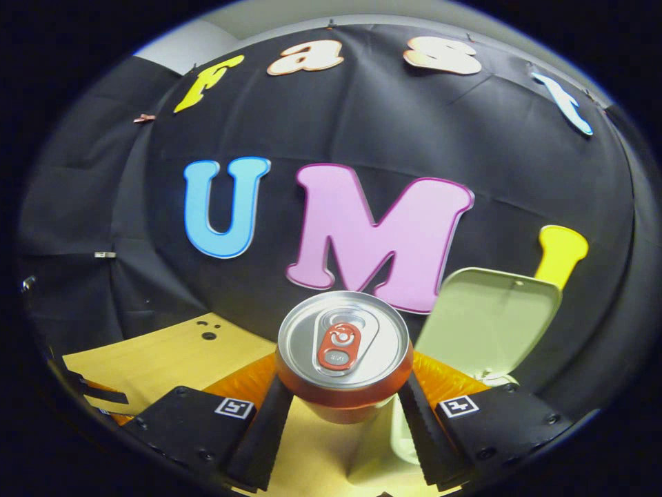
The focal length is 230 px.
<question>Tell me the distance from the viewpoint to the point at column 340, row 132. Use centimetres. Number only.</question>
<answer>39.7</answer>
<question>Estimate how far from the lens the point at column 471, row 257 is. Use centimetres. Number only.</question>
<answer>36.1</answer>
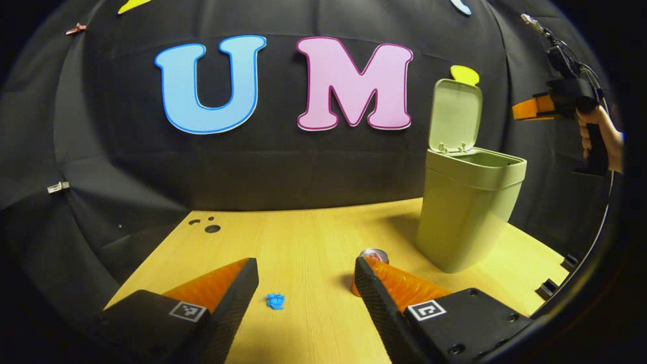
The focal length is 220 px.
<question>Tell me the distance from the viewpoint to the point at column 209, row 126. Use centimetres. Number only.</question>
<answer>52.6</answer>
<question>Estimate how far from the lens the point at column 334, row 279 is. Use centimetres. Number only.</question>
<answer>42.5</answer>
